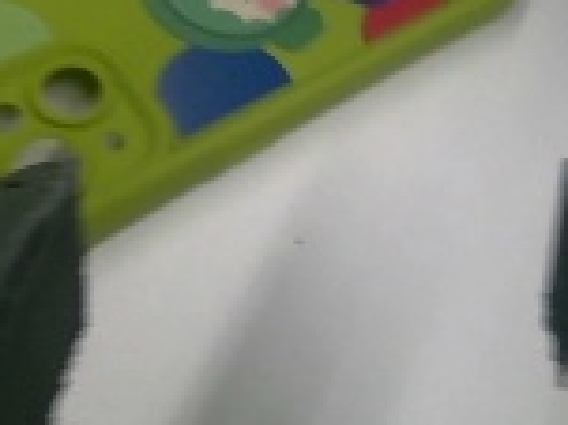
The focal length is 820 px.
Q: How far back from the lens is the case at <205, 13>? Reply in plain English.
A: I'd estimate 18.4cm.
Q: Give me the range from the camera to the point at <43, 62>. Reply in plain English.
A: Estimated at 16.9cm.
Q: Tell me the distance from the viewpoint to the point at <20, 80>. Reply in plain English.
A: 16.6cm or so.
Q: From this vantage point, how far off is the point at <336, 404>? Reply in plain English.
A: Around 16.2cm.
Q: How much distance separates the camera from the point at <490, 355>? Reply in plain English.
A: 17.3cm or so.
